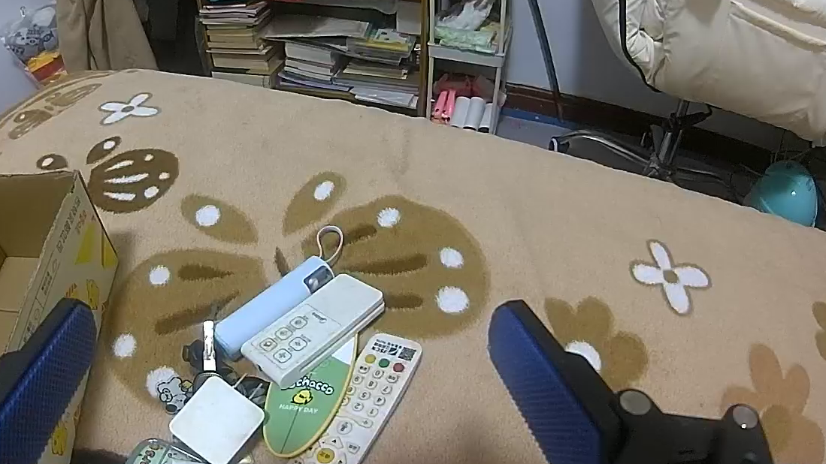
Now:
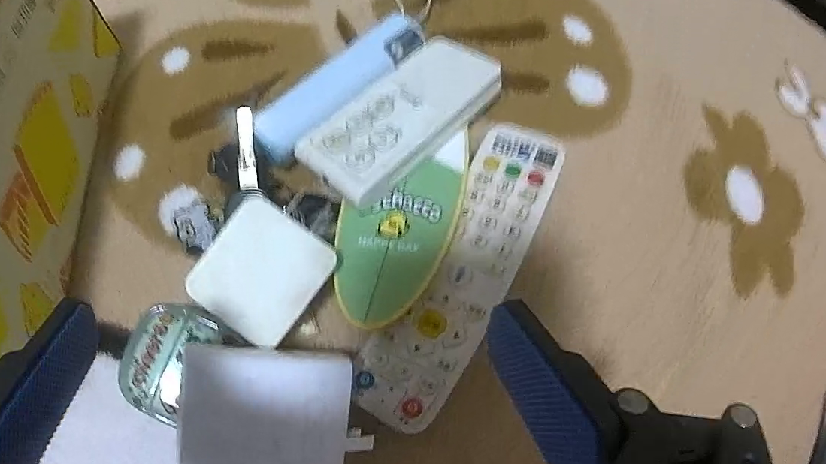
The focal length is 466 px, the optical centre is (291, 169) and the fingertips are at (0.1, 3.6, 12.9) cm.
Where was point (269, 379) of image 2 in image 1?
out of view
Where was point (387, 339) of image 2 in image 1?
out of view
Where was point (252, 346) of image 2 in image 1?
[209, 463]
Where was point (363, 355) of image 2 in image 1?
out of view
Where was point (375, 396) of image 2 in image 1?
out of view
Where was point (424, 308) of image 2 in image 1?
[320, 447]
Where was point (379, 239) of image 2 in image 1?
[293, 405]
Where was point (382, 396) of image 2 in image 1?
out of view
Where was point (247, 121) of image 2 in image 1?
[210, 327]
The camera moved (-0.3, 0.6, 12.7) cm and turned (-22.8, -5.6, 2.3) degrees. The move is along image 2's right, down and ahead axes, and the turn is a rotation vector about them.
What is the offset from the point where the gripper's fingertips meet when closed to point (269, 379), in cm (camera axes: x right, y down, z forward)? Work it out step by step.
In image 1: out of view, so can't triangulate
Depth ≈ 15.4 cm
Right of the camera ≈ -0.8 cm
Down from the camera ≈ 7.5 cm
From the fingertips = (right, down, depth) − fingertips = (-0.8, 7.5, 15.4) − (0.1, 3.6, 12.9) = (-0.9, 3.9, 2.5) cm
Would closing now pinch that exact spot? no
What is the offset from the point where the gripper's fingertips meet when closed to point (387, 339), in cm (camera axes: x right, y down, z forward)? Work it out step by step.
In image 1: out of view, so can't triangulate
Depth ≈ 17.7 cm
Right of the camera ≈ 3.9 cm
Down from the camera ≈ 6.9 cm
From the fingertips = (right, down, depth) − fingertips = (3.9, 6.9, 17.7) − (0.1, 3.6, 12.9) = (3.8, 3.3, 4.8) cm
Would closing now pinch that exact spot? no
